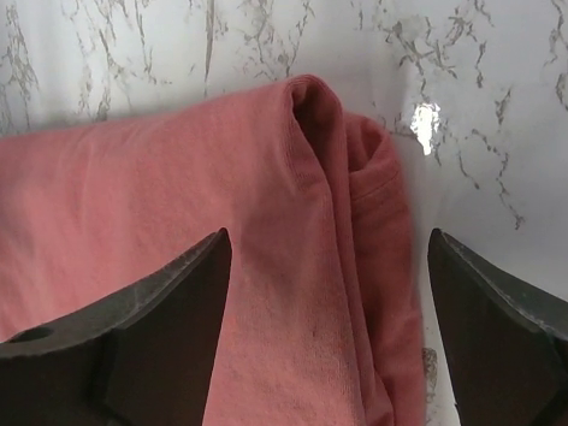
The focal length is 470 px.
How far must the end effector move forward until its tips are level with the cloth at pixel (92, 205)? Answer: 3.8 cm
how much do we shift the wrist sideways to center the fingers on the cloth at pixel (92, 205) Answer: Left by 9.9 cm
